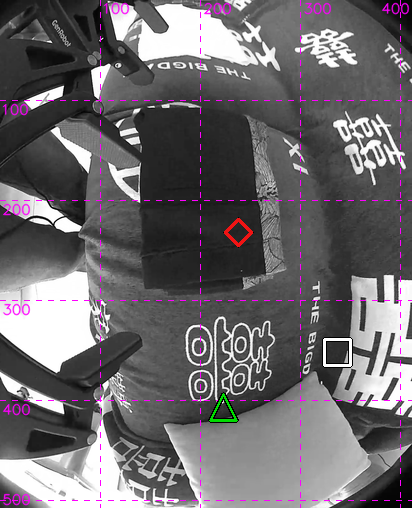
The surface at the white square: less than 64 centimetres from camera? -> Yes
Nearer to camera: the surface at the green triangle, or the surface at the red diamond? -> The surface at the red diamond is in front.
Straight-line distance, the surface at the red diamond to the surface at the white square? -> About 39.5 centimetres, straight-line.
